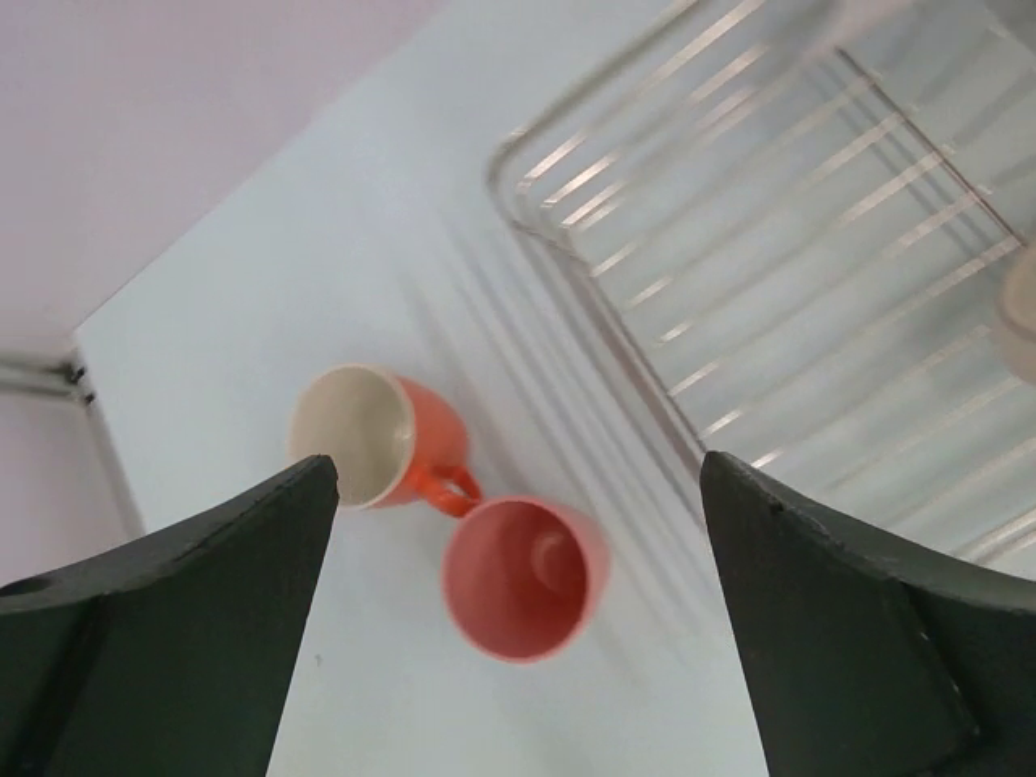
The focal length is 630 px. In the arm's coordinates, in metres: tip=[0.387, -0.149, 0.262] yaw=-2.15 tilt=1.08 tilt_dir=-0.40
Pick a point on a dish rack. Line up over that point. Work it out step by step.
Dish rack: pixel (761, 227)
Going straight down, the gripper lands at: (659, 486)
Offset right in the picture ≈ 0.069 m
Offset up in the picture ≈ 0.155 m
Picture right, in the arm's axes = (cos(yaw), sin(yaw)) = (cos(-2.15), sin(-2.15)) = (-0.547, -0.837)
Picture up, in the arm's axes = (-sin(yaw), cos(yaw)) = (0.837, -0.547)
Move = offset right × picture right + offset up × picture up = 0.069 × (-0.547, -0.837) + 0.155 × (0.837, -0.547) = (0.092, -0.143) m
Target = tip + move = (0.387, -0.149) + (0.092, -0.143) = (0.479, -0.292) m
Length of the move = √(0.092² + (-0.143)²) = 0.170 m
Lined up before moving (within 0.02 m)? 0.170 ≥ 0.02, so no
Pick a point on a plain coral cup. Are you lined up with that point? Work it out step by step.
Plain coral cup: pixel (522, 580)
Going straight down, the gripper lands at: (659, 486)
Offset right in the picture ≈ -0.082 m
Offset up in the picture ≈ -0.055 m
Picture right, in the arm's axes = (cos(yaw), sin(yaw)) = (cos(-2.15), sin(-2.15)) = (-0.547, -0.837)
Picture up, in the arm's axes = (-sin(yaw), cos(yaw)) = (0.837, -0.547)
Move = offset right × picture right + offset up × picture up = -0.082 × (-0.547, -0.837) + (-0.055) × (0.837, -0.547) = (-0.001, 0.099) m
Target = tip + move = (0.387, -0.149) + (-0.001, 0.099) = (0.386, -0.050) m
Length of the move = √((-0.001)² + 0.099²) = 0.099 m
Lined up (within 0.02 m)? 0.099 ≥ 0.02, so no
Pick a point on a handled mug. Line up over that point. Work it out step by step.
Handled mug: pixel (365, 442)
Going straight down, the gripper lands at: (659, 486)
Offset right in the picture ≈ -0.188 m
Offset up in the picture ≈ 0.032 m
Picture right, in the arm's axes = (cos(yaw), sin(yaw)) = (cos(-2.15), sin(-2.15)) = (-0.547, -0.837)
Picture up, in the arm's axes = (-sin(yaw), cos(yaw)) = (0.837, -0.547)
Move = offset right × picture right + offset up × picture up = -0.188 × (-0.547, -0.837) + 0.032 × (0.837, -0.547) = (0.130, 0.140) m
Target = tip + move = (0.387, -0.149) + (0.130, 0.140) = (0.517, -0.009) m
Length of the move = √(0.130² + 0.140²) = 0.191 m
Lined up before moving (within 0.02 m)? 0.191 ≥ 0.02, so no
